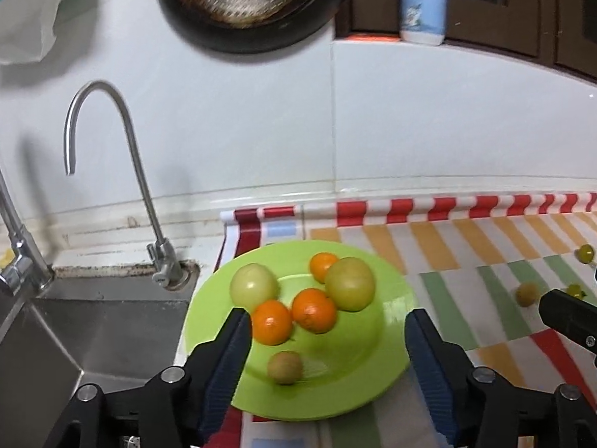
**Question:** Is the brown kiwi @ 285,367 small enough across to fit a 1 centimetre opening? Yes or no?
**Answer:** No

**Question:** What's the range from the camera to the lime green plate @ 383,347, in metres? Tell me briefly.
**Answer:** The lime green plate @ 383,347 sits 0.255 metres from the camera.

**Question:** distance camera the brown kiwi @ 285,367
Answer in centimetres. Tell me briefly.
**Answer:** The brown kiwi @ 285,367 sits 22.5 centimetres from the camera.

